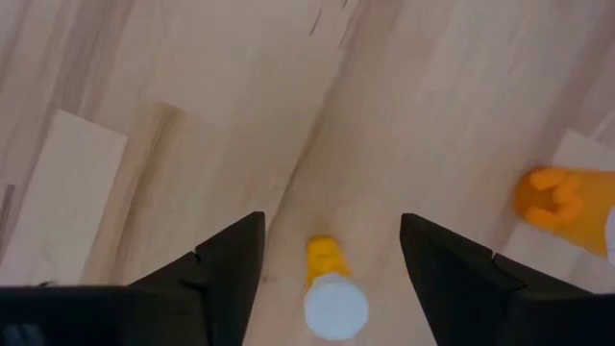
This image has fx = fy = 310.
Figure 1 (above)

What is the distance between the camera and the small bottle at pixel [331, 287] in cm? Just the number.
12.3
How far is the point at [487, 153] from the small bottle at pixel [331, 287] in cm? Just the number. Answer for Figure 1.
12.8
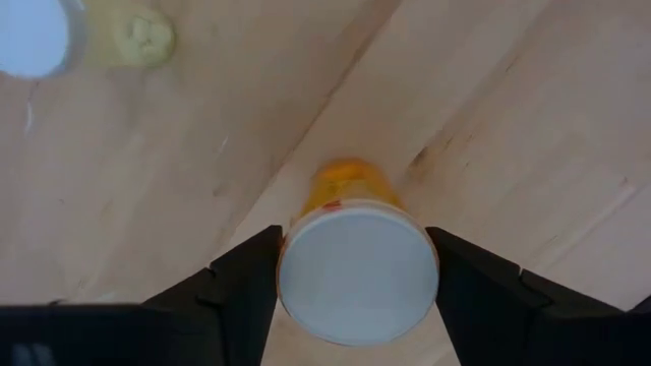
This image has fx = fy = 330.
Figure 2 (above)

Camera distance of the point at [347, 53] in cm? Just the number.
13.6
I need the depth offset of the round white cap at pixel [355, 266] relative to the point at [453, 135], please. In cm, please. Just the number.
-5.6
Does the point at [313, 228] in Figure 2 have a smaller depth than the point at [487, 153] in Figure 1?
yes
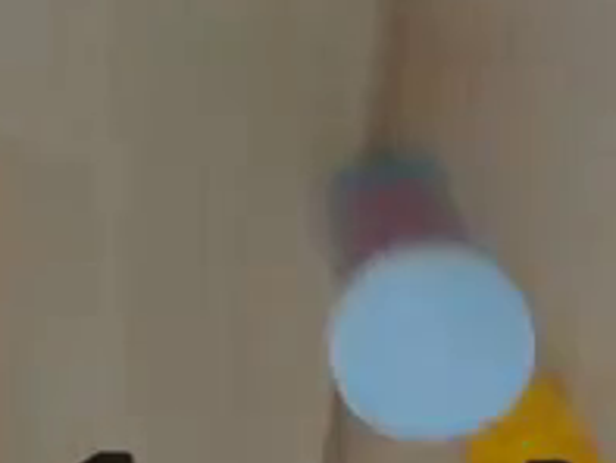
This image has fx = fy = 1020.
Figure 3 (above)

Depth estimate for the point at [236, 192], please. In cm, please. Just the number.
18.4
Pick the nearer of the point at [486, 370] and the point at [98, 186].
point at [486, 370]
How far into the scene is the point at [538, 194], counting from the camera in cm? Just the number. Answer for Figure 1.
17.3
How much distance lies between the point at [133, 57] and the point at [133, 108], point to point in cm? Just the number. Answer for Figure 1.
2.7
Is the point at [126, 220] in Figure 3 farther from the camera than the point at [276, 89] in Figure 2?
yes
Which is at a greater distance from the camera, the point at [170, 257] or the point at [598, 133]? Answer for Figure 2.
point at [170, 257]
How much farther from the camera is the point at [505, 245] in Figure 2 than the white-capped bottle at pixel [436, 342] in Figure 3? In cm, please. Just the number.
4.5
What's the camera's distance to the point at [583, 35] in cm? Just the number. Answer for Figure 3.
17.8
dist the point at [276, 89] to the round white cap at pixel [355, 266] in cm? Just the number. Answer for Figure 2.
8.6
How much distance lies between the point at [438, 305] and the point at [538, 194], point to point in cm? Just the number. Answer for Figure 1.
13.4
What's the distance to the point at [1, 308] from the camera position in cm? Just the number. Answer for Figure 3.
19.0
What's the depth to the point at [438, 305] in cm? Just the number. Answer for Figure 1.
8.2
